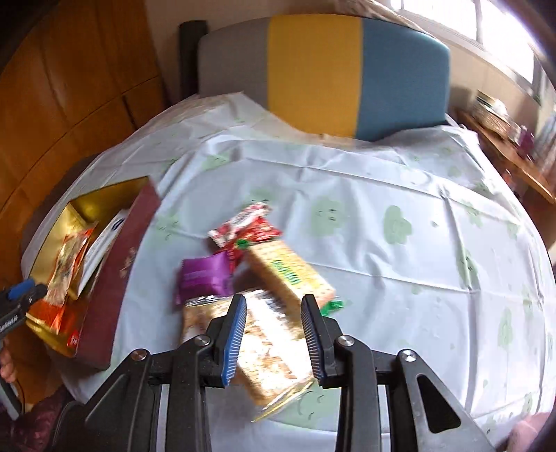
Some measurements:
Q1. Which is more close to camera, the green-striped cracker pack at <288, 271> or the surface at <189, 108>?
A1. The green-striped cracker pack at <288, 271>

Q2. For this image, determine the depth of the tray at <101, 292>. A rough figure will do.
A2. 17 centimetres

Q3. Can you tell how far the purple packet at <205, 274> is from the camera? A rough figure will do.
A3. 20 centimetres

